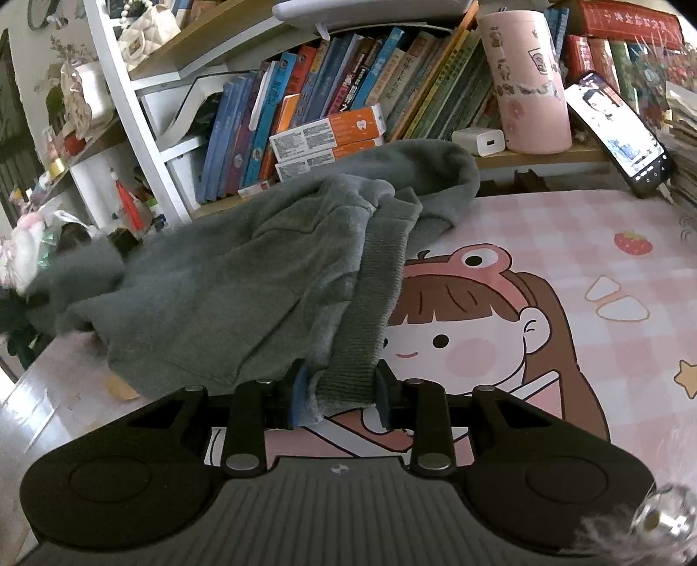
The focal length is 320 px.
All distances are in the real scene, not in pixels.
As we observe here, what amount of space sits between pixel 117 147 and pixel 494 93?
0.96 metres

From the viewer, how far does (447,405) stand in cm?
7.9

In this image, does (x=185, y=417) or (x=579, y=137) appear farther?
(x=579, y=137)

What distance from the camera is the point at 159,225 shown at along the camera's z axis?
1.990 ft

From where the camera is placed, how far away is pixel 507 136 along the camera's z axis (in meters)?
0.30

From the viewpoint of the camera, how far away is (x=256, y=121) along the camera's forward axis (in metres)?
0.44

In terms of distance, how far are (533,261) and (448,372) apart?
0.386 feet

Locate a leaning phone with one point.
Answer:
(619, 135)

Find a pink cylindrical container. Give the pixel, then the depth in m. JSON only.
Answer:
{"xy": [527, 83], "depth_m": 0.238}

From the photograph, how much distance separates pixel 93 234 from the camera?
1.851 ft

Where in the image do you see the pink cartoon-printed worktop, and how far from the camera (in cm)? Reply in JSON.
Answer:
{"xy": [566, 270], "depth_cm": 18.7}

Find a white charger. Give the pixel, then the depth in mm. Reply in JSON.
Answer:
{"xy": [479, 142], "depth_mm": 309}

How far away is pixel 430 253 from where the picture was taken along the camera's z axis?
26.0 cm

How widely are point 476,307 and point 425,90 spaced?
0.30 m

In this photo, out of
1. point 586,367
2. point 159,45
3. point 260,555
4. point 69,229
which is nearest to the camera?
point 260,555

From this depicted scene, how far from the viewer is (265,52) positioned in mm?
505

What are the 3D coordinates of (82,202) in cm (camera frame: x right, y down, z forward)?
(-72.6, -24.7, 69.3)

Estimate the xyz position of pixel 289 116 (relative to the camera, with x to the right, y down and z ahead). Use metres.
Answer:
(-0.068, -0.248, 0.416)

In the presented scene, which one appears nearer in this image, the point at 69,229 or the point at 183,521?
the point at 183,521

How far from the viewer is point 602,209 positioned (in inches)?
9.03

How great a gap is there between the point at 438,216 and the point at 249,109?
0.35 metres
